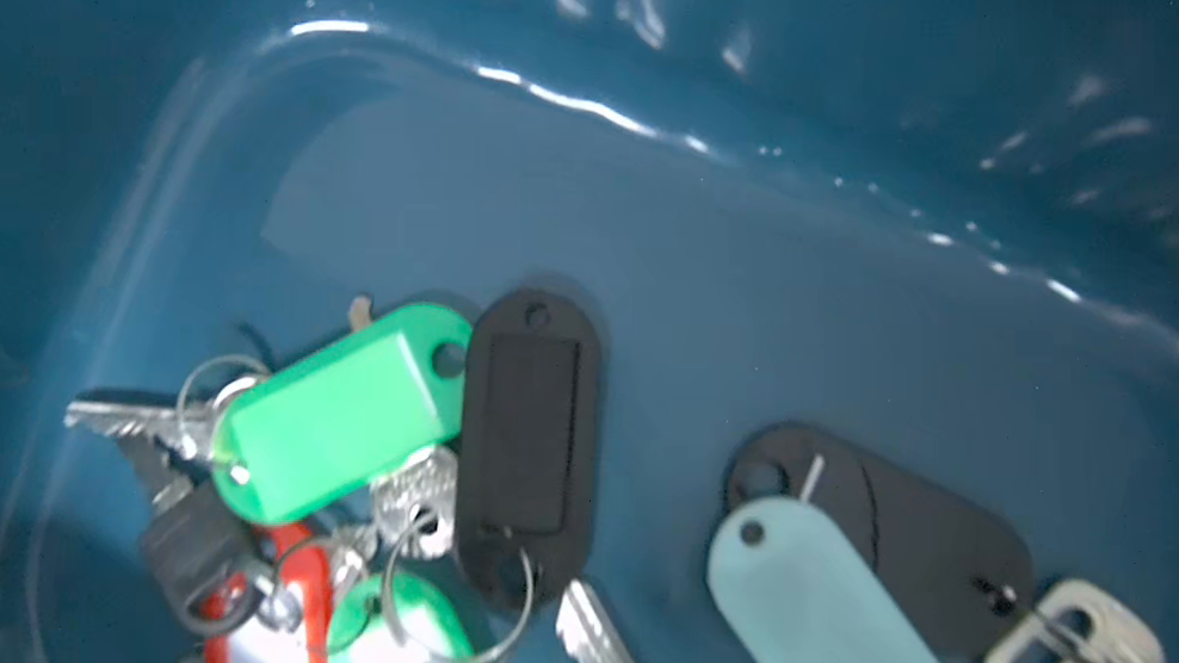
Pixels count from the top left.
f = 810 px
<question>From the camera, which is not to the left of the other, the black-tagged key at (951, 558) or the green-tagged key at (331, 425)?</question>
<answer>The black-tagged key.</answer>
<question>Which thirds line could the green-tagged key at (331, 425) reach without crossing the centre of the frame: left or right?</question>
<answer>Left.</answer>
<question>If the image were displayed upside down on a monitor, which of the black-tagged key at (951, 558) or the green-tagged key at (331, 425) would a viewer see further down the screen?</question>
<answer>The green-tagged key.</answer>
